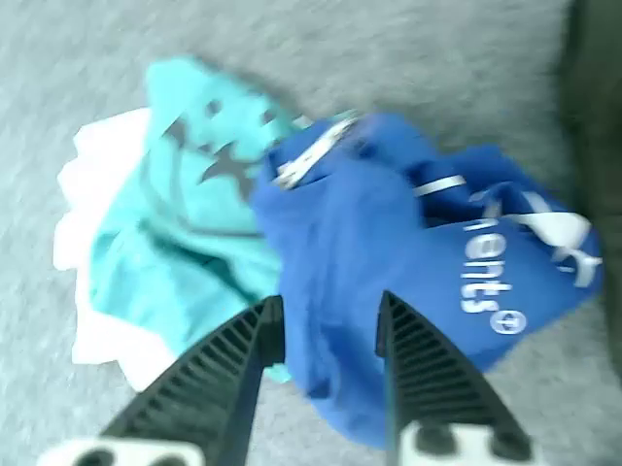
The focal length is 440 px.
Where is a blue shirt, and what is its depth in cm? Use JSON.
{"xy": [437, 272], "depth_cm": 20.8}
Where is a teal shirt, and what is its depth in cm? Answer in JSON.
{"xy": [175, 223], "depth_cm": 25.9}
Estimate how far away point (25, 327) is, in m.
0.368
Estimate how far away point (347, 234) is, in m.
0.219
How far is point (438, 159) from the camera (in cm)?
21.4
